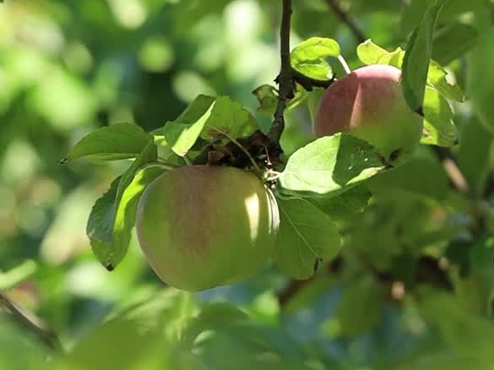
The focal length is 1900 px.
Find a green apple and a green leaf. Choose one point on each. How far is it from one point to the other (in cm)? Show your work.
Green apple: pixel (207, 226), depth ≈ 94.9 cm
Green leaf: pixel (423, 46), depth ≈ 90.3 cm
Offset in the image plane ≈ 13.6 cm
Depth offset = 94.9 - 90.3 = 4.6 cm
Total distance = √(offset in the image plane² + depth offset²) = √(13.6² + 4.6²) = 14.4 cm
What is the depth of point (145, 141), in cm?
96.8
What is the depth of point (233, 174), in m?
0.962
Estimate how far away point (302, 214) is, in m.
0.986
